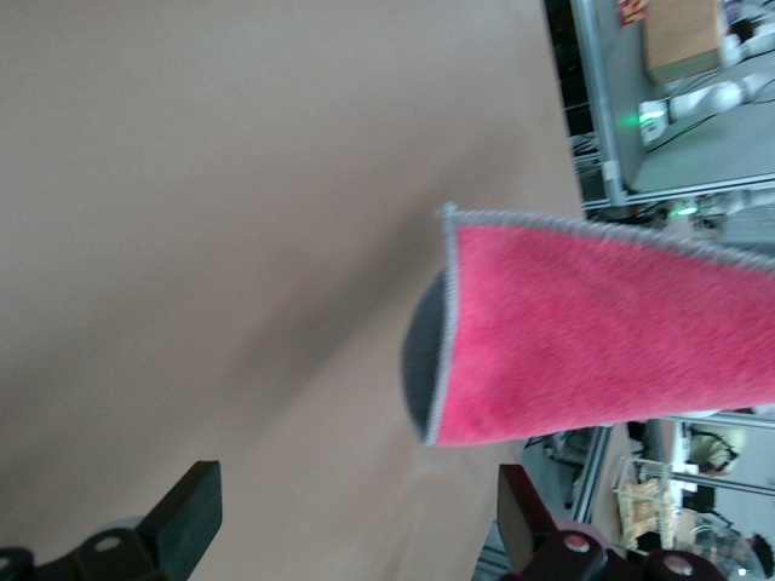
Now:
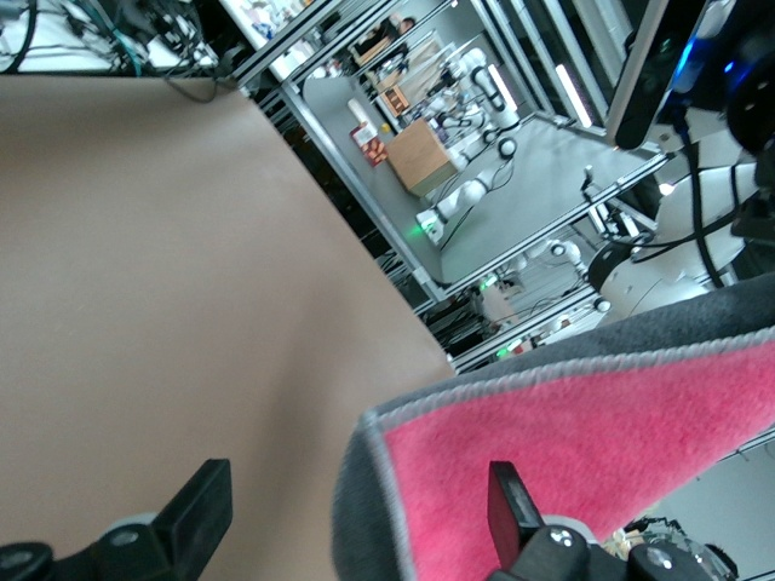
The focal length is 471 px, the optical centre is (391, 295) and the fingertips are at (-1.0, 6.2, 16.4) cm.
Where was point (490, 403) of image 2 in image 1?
[557, 242]
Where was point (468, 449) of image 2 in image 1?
[528, 285]
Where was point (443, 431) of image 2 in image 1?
[510, 256]
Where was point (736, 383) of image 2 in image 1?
out of view
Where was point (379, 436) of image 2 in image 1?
[452, 228]
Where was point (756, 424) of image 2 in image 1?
out of view
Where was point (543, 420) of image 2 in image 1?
[604, 285]
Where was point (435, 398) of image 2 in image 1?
[508, 215]
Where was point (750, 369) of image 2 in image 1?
out of view
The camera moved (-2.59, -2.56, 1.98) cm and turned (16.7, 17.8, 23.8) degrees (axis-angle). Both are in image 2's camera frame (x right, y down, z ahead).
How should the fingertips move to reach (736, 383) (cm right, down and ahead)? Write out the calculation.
In image 1: out of view, so can't triangulate
Depth by eye ≈ 19.1 cm
Right of the camera ≈ 14.2 cm
Down from the camera ≈ 3.6 cm
Offset = (right, down, depth) - fingertips = (14.2, 3.6, 19.1) - (-1.0, 6.2, 16.4) = (15.2, -2.6, 2.7) cm
Between the fingers? no
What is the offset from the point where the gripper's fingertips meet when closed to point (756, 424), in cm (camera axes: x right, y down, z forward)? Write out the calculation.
In image 1: out of view, so can't triangulate
Depth by eye ≈ 19.2 cm
Right of the camera ≈ 15.1 cm
Down from the camera ≈ 5.3 cm
Offset = (right, down, depth) - fingertips = (15.1, 5.3, 19.2) - (-1.0, 6.2, 16.4) = (16.1, -0.9, 2.8) cm
Between the fingers? no
